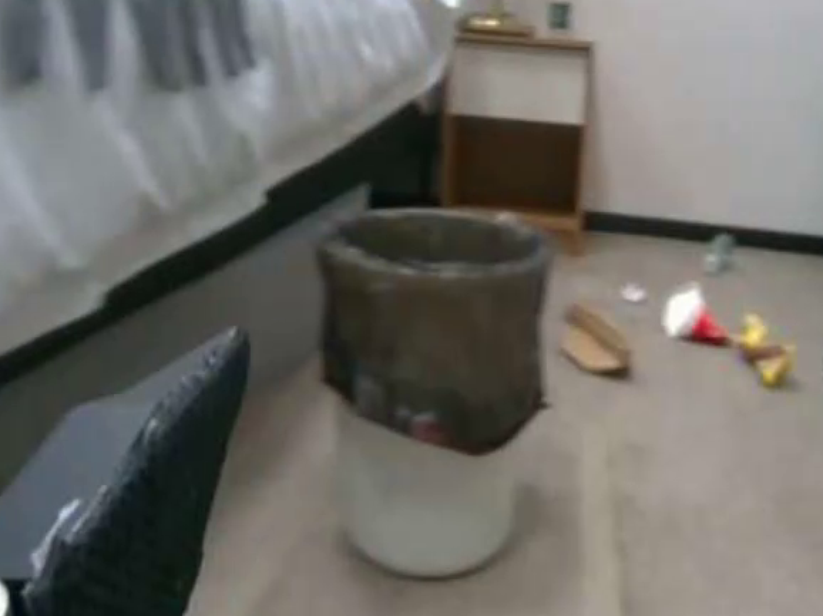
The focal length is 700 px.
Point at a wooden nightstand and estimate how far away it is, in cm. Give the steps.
Pixel: (514, 128)
Edges: (442, 138), (586, 146)
Size in the image = sqrt((586 - 442)^2 + (146 - 138)^2) = 144 px
True size: about 39.5 cm
Depth = focal length * true size / size in the image = 700 * 39.5 / 144 = 192.0 cm
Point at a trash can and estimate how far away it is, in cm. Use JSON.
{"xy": [434, 292], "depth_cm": 62.3}
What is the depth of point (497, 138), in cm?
194.8
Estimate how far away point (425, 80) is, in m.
1.62
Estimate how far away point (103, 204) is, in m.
0.60
